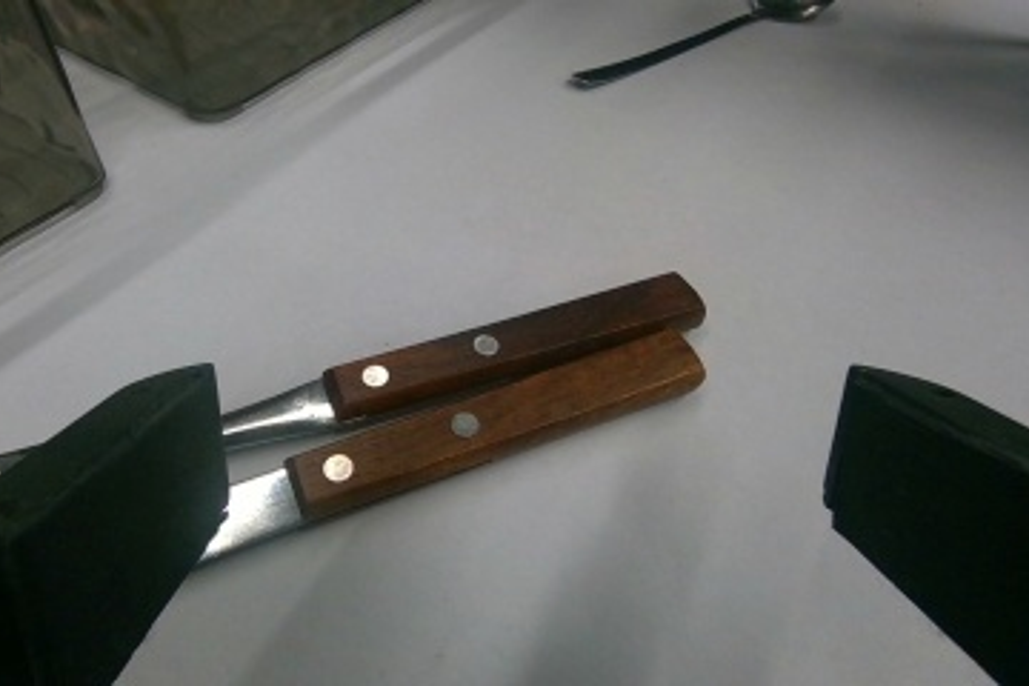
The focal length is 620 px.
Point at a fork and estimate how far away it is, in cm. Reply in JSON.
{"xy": [378, 387], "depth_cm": 13.6}
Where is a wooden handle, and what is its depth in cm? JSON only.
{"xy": [450, 438], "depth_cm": 13.2}
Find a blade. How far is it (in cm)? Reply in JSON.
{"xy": [261, 513], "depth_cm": 12.2}
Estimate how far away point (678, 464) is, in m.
0.146
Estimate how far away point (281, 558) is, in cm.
12.3
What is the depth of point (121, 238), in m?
0.168
